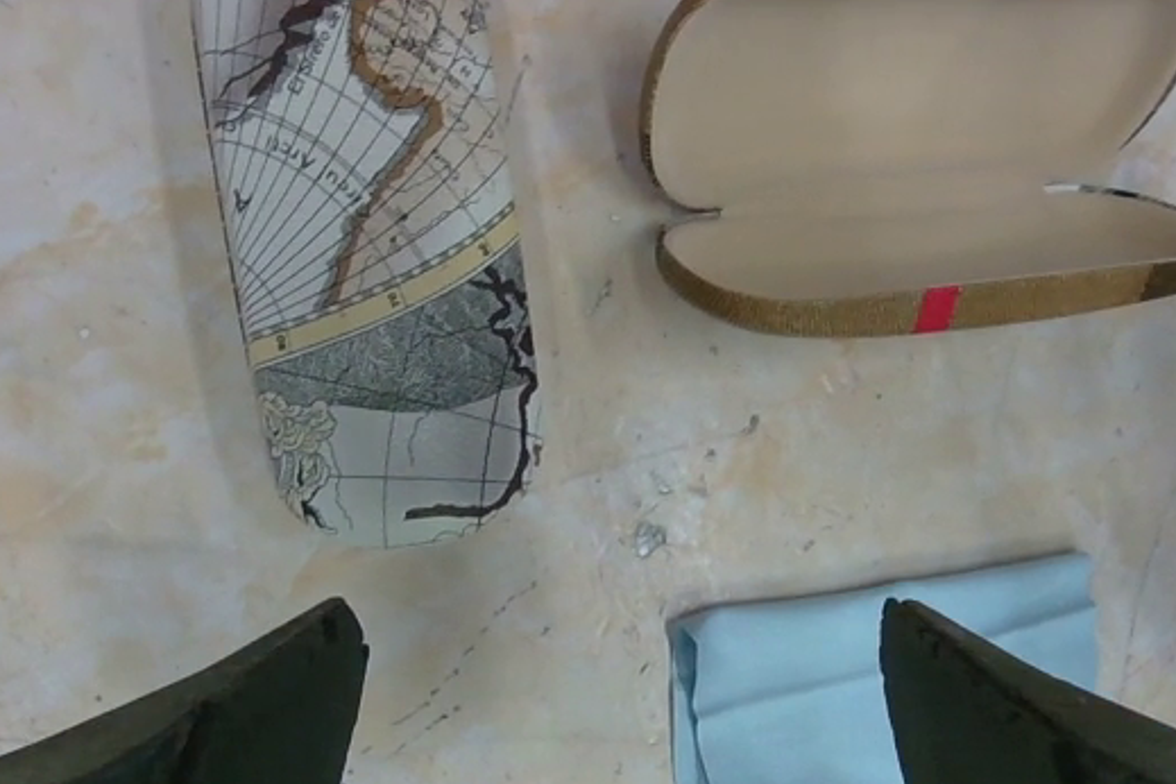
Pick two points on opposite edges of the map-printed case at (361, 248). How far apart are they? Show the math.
Real size ≈ 6.0 cm
Edges: (229, 263), (517, 231)
Apparent size = √((517 - 229)² + (263 - 231)²) = 290 px
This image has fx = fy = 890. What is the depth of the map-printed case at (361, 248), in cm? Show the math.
Depth = focal length · real size / apparent size = 890 · 6.0 / 290 = 18.4 cm
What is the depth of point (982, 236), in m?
0.266
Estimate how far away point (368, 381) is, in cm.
17.8
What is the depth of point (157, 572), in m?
0.200
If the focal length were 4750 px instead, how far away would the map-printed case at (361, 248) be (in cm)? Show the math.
Depth = focal length · real size / apparent size = 4750 · 6.0 / 290 = 98.3 cm
